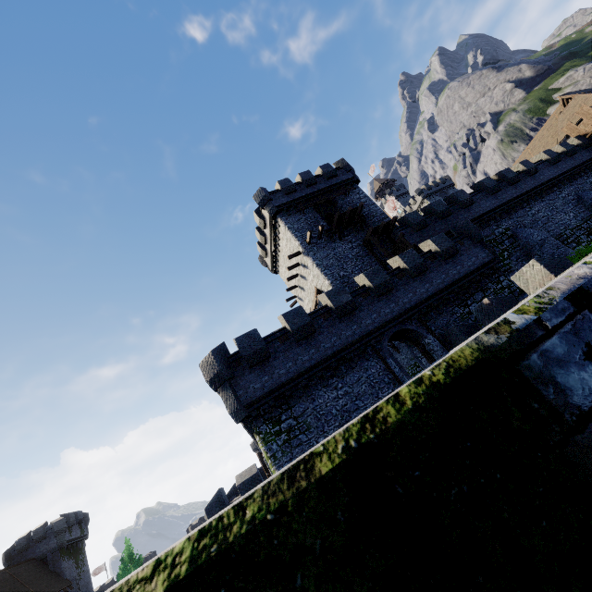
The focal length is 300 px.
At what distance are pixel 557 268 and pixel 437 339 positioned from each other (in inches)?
309

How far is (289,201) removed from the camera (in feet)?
96.1

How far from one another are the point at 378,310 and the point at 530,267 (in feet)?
26.7

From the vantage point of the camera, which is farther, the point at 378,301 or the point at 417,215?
the point at 417,215

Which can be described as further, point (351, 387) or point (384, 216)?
point (384, 216)

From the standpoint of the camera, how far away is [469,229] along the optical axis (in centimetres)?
2180

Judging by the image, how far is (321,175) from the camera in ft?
103

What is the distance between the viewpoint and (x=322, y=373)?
1630 cm

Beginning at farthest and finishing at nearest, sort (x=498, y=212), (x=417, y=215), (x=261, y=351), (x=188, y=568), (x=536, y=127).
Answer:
(x=536, y=127)
(x=498, y=212)
(x=417, y=215)
(x=261, y=351)
(x=188, y=568)

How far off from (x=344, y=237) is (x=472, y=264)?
36.4 feet

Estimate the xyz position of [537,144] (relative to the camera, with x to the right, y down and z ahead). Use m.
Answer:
(41.73, -26.09, 51.06)

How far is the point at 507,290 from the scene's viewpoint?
20188 millimetres

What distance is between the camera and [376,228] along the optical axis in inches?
1036

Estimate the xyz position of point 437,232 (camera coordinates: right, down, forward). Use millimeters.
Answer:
(12257, -5505, 25719)

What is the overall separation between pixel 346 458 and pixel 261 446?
637 inches

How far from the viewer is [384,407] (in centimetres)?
75

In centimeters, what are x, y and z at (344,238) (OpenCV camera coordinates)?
(457, -544, 2788)

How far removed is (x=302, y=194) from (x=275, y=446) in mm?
23377

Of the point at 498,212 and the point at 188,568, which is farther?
the point at 498,212

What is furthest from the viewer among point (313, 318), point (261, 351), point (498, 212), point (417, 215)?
point (498, 212)

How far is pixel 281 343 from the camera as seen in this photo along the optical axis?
665 inches

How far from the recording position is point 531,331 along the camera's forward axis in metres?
0.85

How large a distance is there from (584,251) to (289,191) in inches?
919
